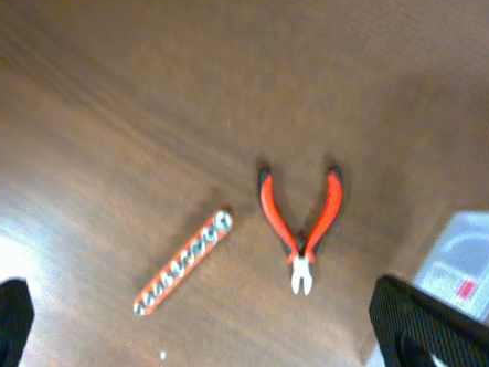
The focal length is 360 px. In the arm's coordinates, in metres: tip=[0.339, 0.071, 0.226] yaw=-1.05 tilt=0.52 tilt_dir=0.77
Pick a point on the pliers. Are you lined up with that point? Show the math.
Pliers: pixel (299, 254)
Where the gripper would land: (237, 219)
Error right in the picture: about 0.053 m
Error up in the picture: about -0.028 m
Picture right, in the arm's axes = (cos(yaw), sin(yaw)) = (cos(-1.05), sin(-1.05)) = (0.498, -0.867)
Picture up, in the arm's axes = (-sin(yaw), cos(yaw)) = (0.867, 0.498)
Move = error right * picture right + error up * picture up = 0.053 * (0.498, -0.867) + (-0.028) * (0.867, 0.498) = (0.002, -0.060) m
Target = tip + move = (0.339, 0.071) + (0.002, -0.060) = (0.341, 0.011) m
Distance to move = sqrt(0.002^2 + (-0.060)^2) = 0.060 m
Lined up (within 0.02 m)? 0.060 >= 0.02, so no
